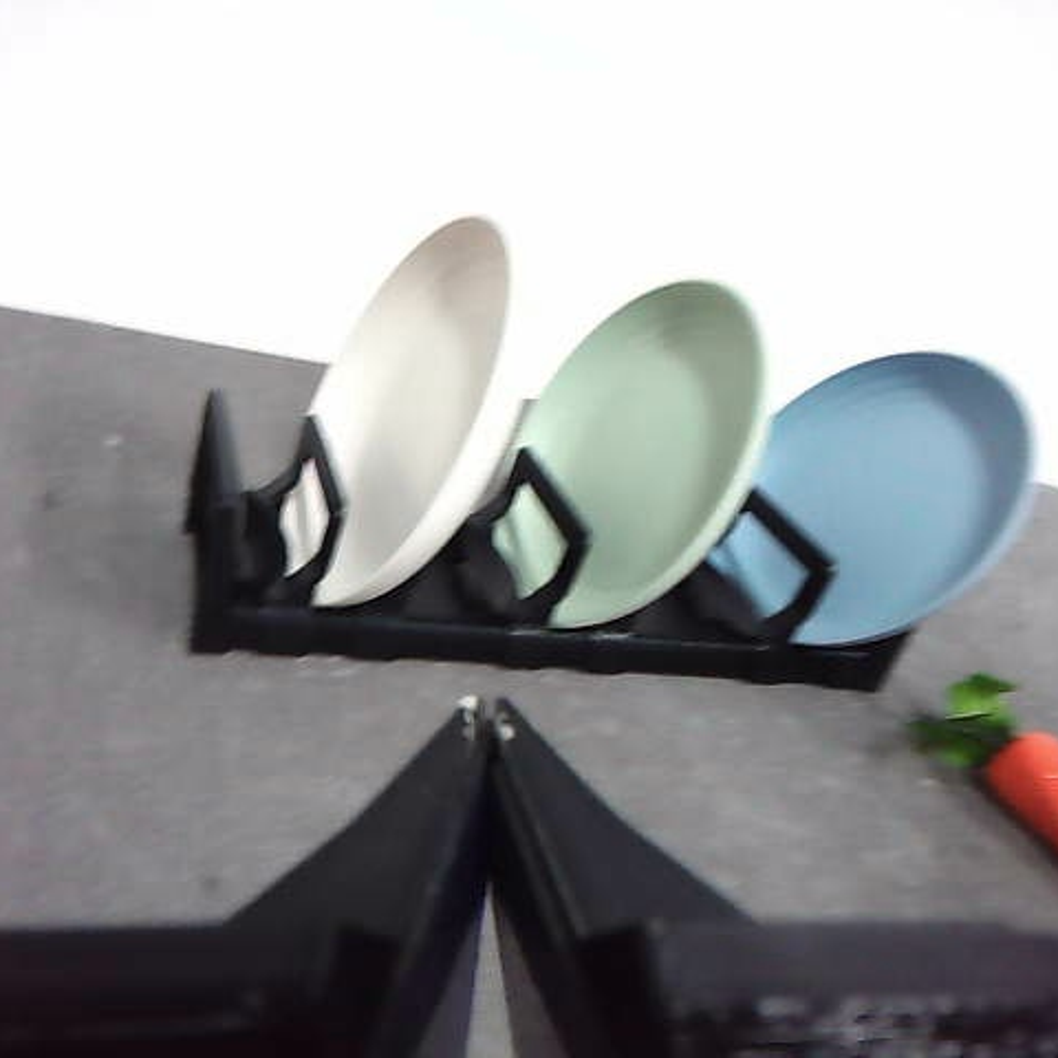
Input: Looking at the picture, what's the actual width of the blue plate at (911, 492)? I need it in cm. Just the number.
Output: 13.3
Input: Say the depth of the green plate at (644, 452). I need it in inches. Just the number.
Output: 21.5
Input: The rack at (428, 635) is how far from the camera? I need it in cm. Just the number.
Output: 49.0
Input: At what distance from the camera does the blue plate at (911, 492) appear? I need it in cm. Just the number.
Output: 58.1
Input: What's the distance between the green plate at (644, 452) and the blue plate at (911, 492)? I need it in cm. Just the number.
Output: 16.5
